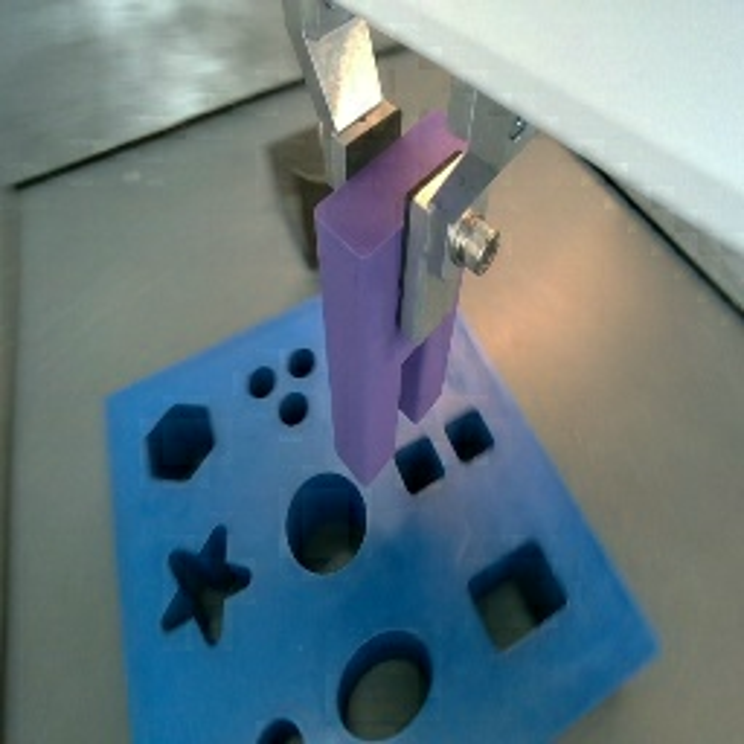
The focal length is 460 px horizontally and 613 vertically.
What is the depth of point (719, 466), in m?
0.297
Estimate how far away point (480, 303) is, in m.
0.371
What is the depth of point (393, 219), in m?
0.123
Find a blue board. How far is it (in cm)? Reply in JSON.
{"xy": [263, 582], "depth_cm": 22.7}
